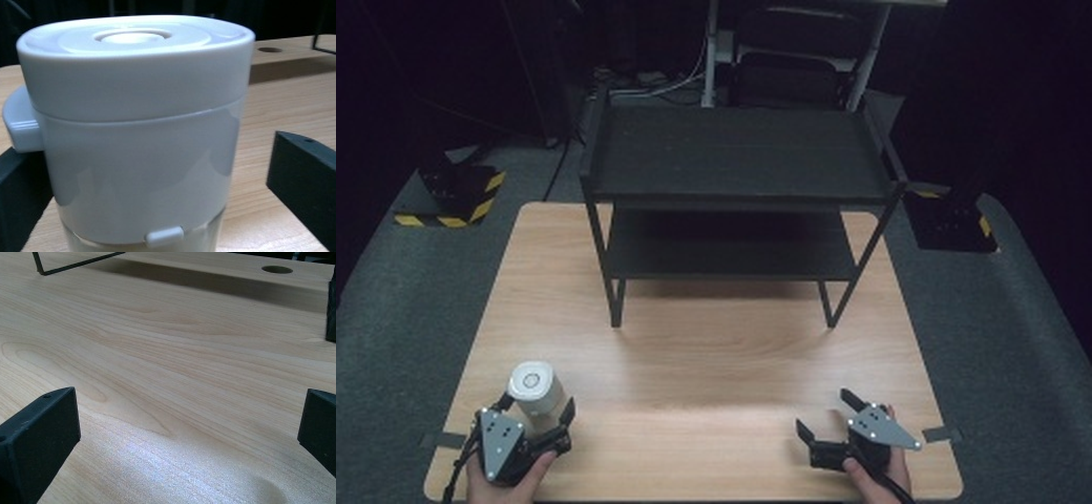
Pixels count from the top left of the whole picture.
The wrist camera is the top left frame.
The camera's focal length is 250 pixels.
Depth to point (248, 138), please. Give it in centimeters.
About 30cm.
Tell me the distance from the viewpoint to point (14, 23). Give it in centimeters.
I'd say 122cm.
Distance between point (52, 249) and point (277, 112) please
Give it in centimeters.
Somewhere around 32cm.
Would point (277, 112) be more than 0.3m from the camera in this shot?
Yes.
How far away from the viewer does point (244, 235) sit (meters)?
Looks like 0.19m.
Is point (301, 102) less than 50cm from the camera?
Yes.
